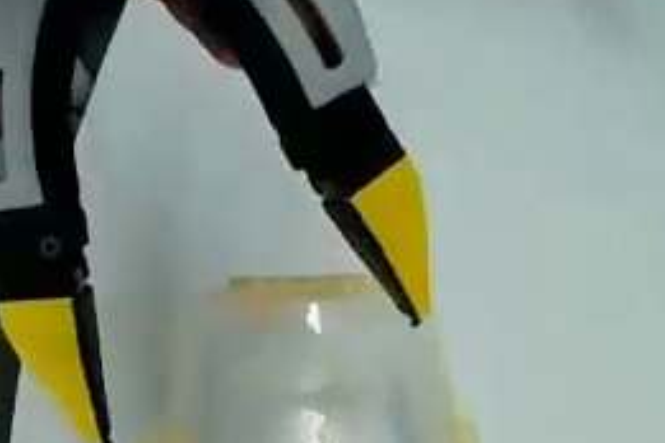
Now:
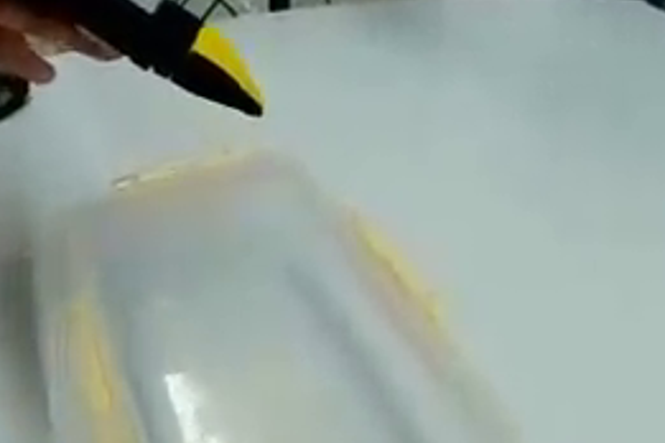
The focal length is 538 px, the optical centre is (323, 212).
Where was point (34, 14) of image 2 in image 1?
moved
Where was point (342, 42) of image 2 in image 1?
out of view
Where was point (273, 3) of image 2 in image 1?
out of view
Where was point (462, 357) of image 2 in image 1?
[542, 229]
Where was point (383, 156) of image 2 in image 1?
[531, 81]
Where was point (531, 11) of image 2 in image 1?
out of view
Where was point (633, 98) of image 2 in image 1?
out of view
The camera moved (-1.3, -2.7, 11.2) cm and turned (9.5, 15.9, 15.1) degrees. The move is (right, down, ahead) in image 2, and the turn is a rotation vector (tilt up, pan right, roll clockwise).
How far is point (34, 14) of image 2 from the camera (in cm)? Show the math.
Same point in image 1: it moved, so can't triangulate
Estimated depth ≈ 20.7 cm
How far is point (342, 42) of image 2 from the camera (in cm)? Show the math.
Same point in image 1: out of view, so can't triangulate
Estimated depth ≈ 53.5 cm
